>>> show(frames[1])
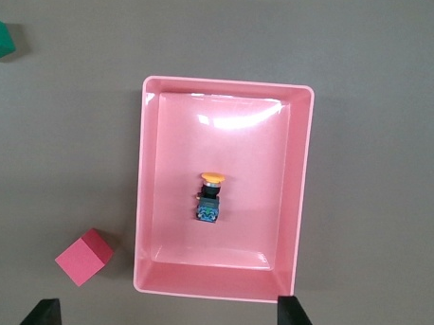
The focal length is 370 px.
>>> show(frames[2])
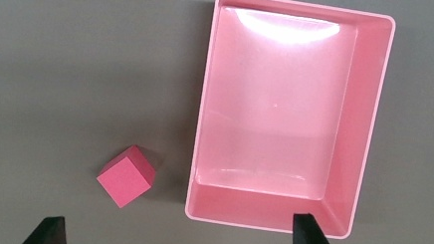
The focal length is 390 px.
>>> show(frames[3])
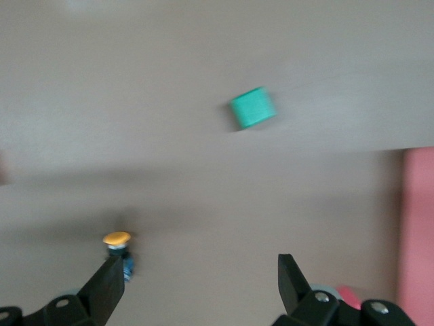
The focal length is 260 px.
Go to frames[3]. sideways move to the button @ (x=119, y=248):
Left: 0.15 m
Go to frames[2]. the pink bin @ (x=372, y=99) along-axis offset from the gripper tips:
0.37 m
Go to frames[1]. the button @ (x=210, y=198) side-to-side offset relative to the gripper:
Right: 0.04 m
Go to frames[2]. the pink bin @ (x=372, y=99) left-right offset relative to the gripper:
Right: 0.25 m
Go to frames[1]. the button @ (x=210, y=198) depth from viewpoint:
0.60 m
